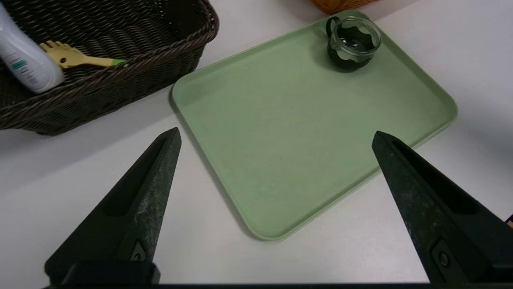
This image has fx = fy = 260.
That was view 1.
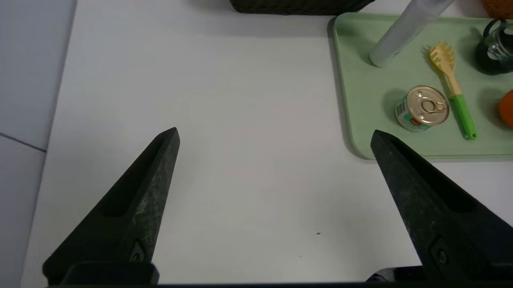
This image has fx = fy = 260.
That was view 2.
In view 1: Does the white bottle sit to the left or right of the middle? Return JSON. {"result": "left"}
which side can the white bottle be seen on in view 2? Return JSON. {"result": "right"}
